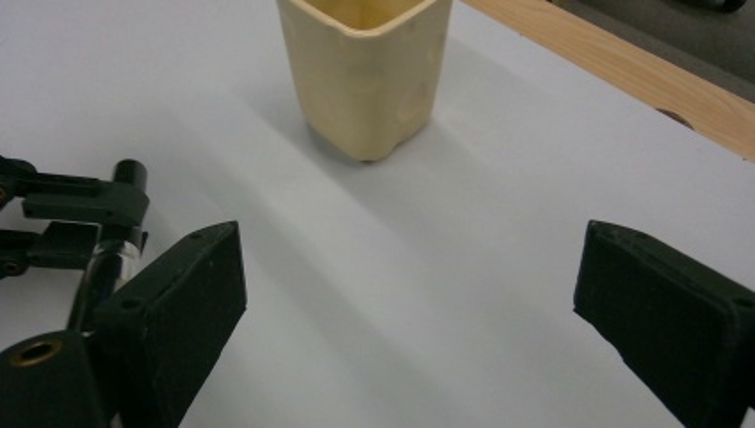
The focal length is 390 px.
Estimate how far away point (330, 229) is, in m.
0.258
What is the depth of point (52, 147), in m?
0.292
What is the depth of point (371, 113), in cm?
23.5
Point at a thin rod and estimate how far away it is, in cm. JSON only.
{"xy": [95, 275], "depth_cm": 15.5}
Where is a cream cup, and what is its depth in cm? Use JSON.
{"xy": [364, 74], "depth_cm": 20.8}
